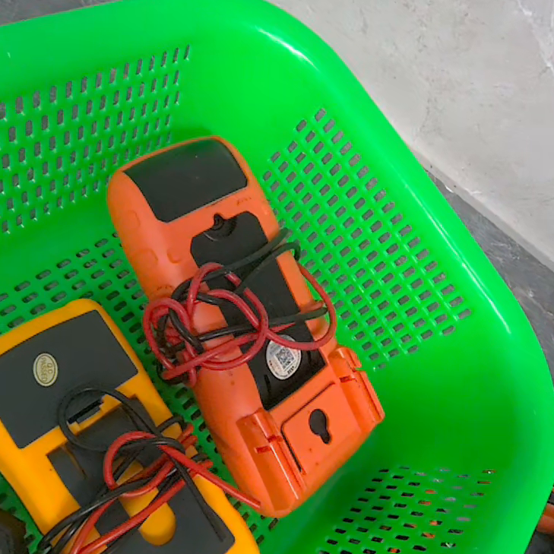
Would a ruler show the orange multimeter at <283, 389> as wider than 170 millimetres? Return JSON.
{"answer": false}

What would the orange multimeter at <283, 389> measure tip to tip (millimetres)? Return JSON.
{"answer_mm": 165}

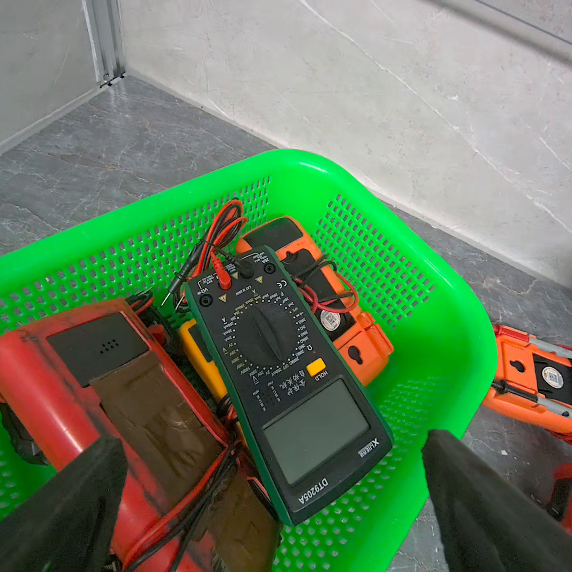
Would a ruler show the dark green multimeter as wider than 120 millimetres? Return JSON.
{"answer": false}

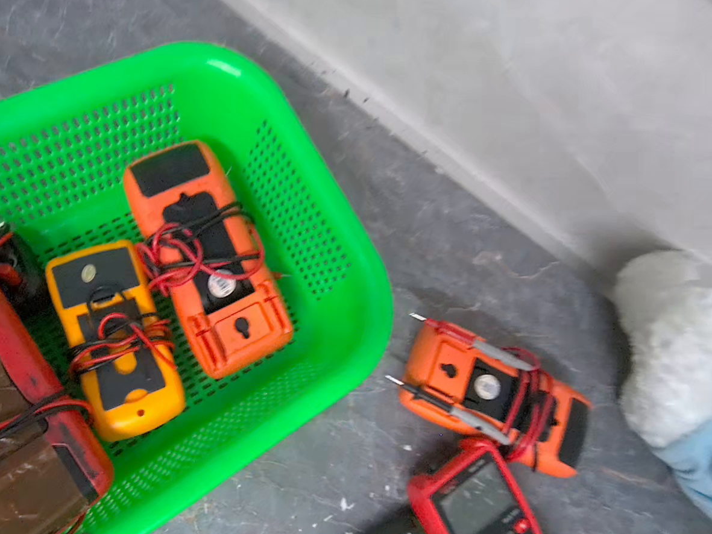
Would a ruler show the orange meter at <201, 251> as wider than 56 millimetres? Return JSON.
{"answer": true}

